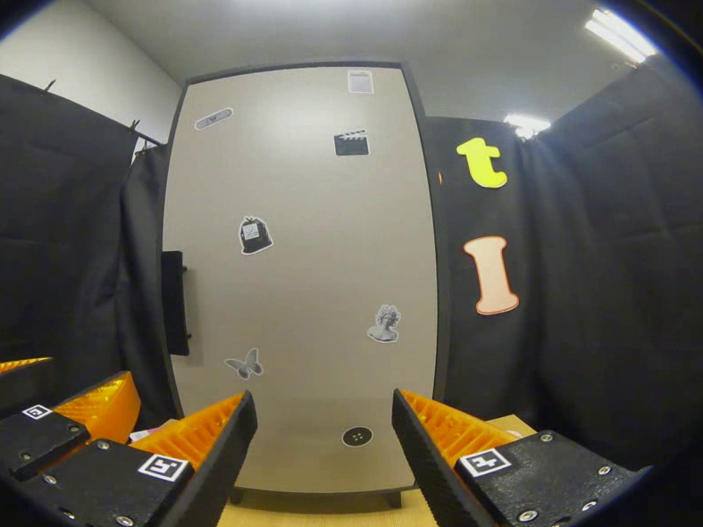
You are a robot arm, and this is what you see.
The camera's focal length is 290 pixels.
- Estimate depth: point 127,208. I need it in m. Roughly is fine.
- I'd estimate 0.70 metres.
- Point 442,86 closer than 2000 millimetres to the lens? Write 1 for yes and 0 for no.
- 1
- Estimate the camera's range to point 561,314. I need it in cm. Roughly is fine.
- Estimated at 74 centimetres.
